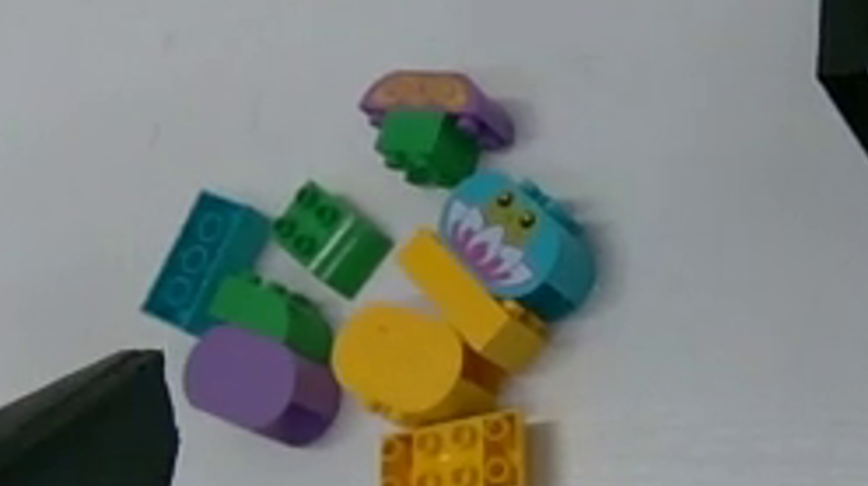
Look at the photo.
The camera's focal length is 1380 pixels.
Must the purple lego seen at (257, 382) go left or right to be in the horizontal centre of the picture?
right
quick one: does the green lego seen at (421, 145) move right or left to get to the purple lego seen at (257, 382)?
left
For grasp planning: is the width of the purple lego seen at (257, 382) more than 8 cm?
no
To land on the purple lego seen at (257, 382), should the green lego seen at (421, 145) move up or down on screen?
down
